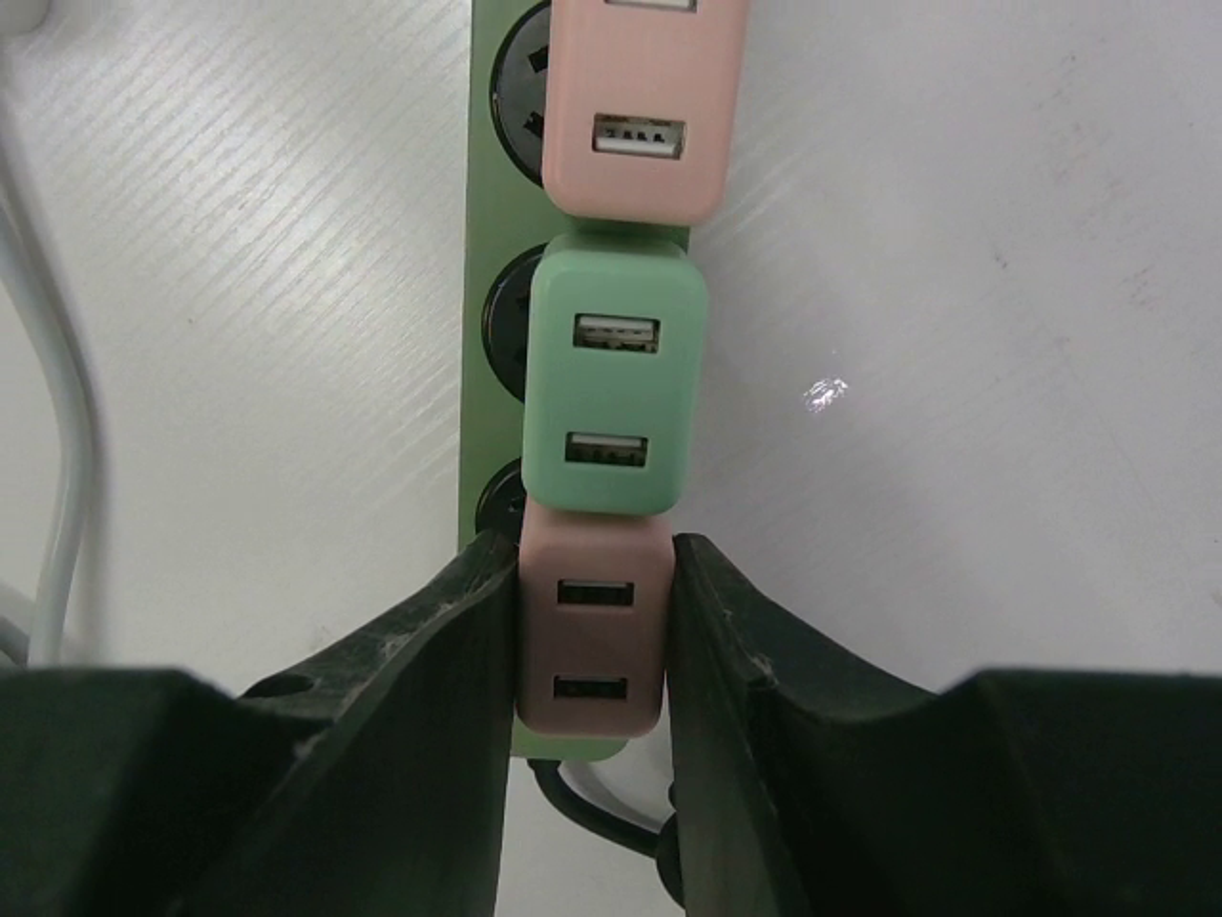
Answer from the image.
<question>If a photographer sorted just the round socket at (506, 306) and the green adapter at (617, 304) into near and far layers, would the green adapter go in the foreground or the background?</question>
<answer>the foreground</answer>
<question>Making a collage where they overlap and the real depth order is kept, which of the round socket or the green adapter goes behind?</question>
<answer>the round socket</answer>
